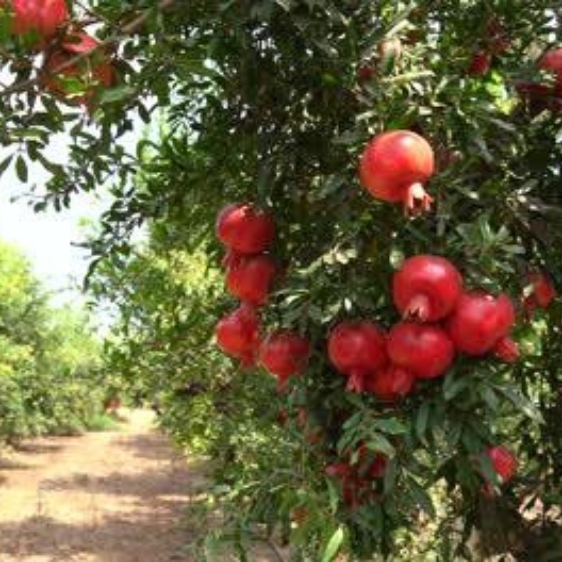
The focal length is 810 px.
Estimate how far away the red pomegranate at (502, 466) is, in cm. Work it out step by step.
Opposite edges: (495, 445), (508, 480)
Actual size ≈ 6.5 cm
Size in the image = √((508 − 495)² + (480 − 445)²) = 37 px
Depth = focal length × actual size ÷ size in the image = 810 × 6.5 ÷ 37 = 142.3 cm
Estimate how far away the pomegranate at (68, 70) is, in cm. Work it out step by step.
Opposite edges: (50, 88), (104, 51)
Actual size ≈ 10.3 cm
Size in the image = √((104 − 50)² + (88 − 51)²) = 65 px
Depth = focal length × actual size ÷ size in the image = 810 × 10.3 ÷ 65 = 128.4 cm
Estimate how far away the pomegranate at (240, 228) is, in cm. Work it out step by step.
Opposite edges: (215, 229), (273, 228)
Actual size ≈ 10.5 cm
Size in the image = √((273 − 215)² + (229 − 228)²) = 58 px
Depth = focal length × actual size ÷ size in the image = 810 × 10.5 ÷ 58 = 146.6 cm
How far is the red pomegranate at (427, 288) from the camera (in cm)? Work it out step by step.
Opposite edges: (391, 288), (463, 288)
Actual size ≈ 10.0 cm
Size in the image = 463 − 391 = 72 px
Depth = focal length × actual size ÷ size in the image = 810 × 10.0 ÷ 72 = 112.5 cm
